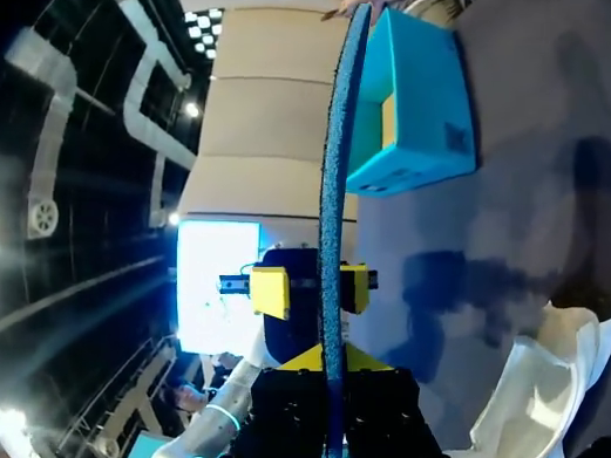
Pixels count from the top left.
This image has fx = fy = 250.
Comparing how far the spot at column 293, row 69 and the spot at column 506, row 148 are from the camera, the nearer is the spot at column 506, row 148.
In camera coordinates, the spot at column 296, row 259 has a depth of eight inches.
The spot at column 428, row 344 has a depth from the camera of fifteen inches.
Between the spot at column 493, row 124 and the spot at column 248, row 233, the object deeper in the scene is the spot at column 248, row 233.
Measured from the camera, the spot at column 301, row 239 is seventy-four inches away.
